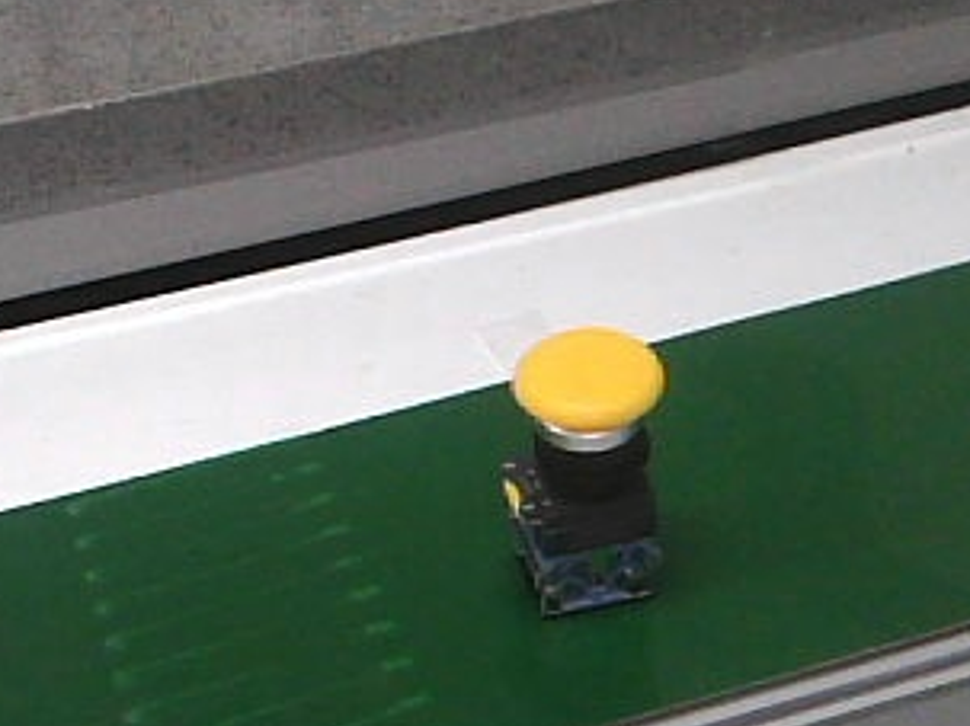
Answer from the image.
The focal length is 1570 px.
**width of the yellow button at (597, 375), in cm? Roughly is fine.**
4 cm.

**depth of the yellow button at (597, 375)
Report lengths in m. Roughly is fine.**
0.40 m.

